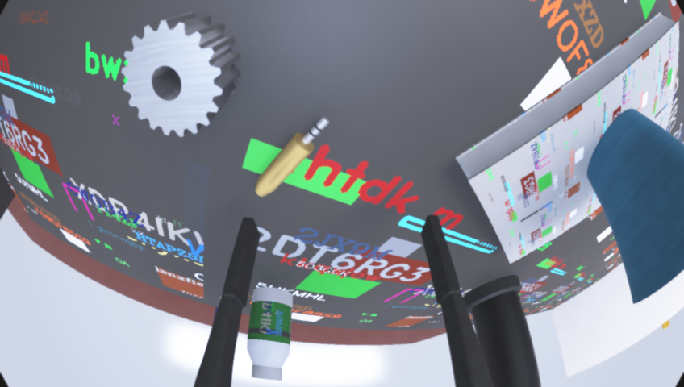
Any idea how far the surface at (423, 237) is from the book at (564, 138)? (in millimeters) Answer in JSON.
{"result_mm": 88}
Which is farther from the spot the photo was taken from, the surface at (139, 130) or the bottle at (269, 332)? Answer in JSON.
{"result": "bottle at (269, 332)"}
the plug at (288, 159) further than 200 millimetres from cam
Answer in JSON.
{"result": false}
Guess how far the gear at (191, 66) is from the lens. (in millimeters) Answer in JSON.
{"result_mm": 56}
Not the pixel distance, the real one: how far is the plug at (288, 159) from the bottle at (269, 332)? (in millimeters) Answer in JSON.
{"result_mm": 175}
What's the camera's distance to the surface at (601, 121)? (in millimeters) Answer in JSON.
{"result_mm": 68}
